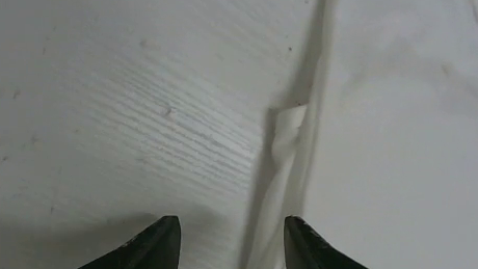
What side-to-side motion aligns the claw with the white cloth near [431, 155], in centimeters? 12 centimetres to the right.
How much approach distance remains between the fingertips and the white cloth near [431, 155], in centimeters? 8 centimetres.
